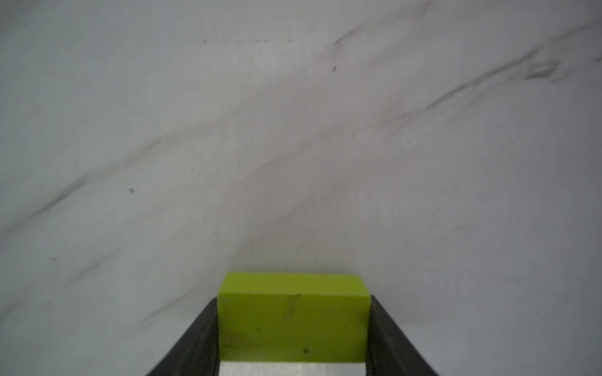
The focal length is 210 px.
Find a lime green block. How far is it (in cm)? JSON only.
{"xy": [287, 316], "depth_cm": 7.9}
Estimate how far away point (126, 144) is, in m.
0.099
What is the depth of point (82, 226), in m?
0.100
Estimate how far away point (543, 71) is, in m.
0.095
